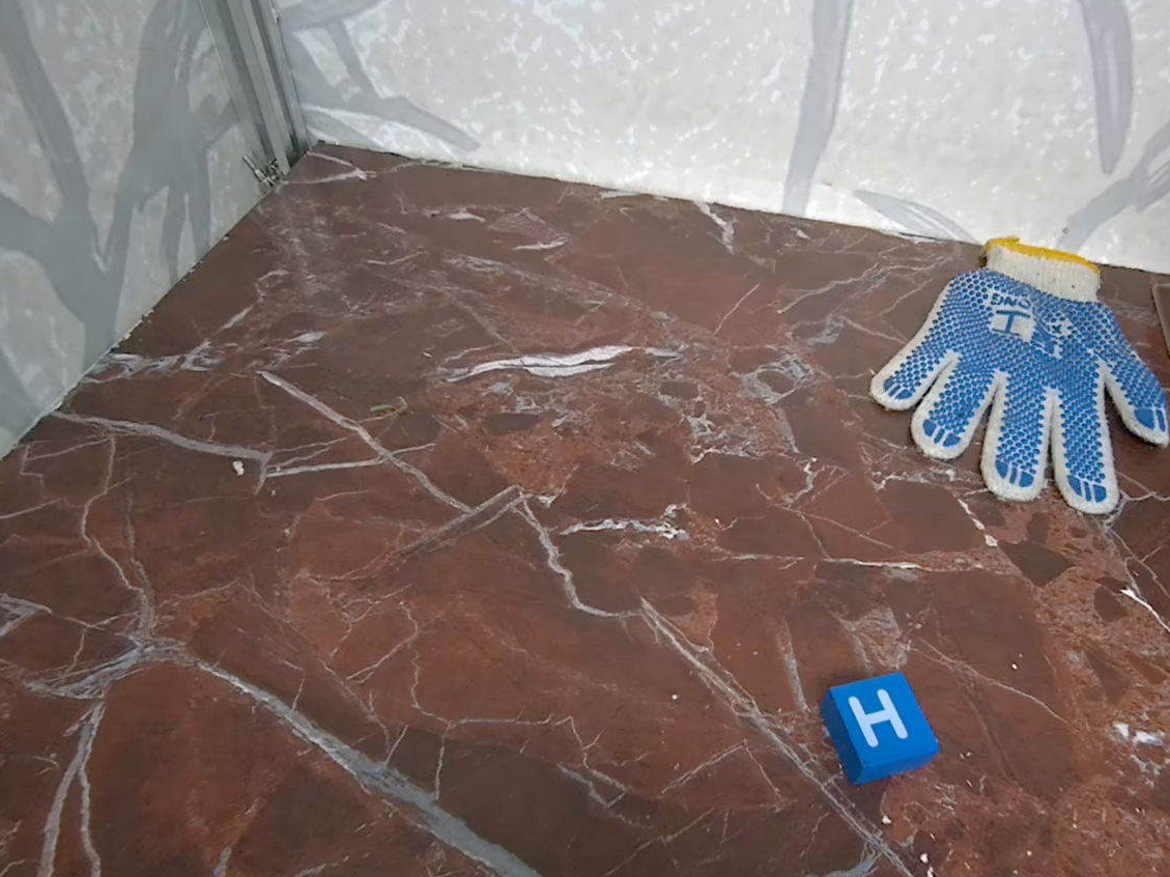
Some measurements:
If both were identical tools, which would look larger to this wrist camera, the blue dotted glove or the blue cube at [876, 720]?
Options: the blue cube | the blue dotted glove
the blue cube
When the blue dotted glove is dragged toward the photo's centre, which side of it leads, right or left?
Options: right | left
left
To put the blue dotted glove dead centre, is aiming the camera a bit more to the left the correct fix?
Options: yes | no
no
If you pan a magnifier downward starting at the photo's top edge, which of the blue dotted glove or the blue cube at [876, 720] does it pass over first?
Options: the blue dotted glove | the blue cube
the blue dotted glove
